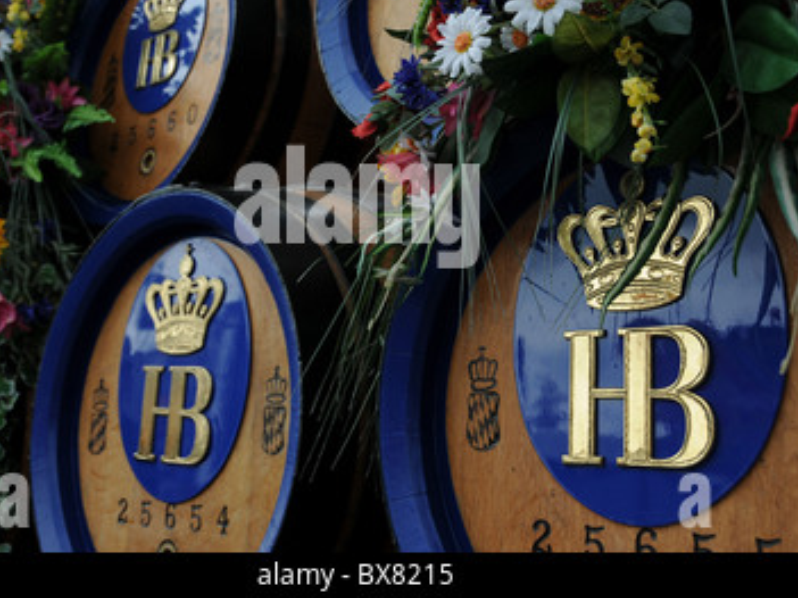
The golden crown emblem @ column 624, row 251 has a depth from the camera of seven feet.
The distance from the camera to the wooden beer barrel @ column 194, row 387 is eight feet.
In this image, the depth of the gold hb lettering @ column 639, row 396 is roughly six feet.
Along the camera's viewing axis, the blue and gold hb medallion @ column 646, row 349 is six feet out.
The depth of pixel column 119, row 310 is nine feet.
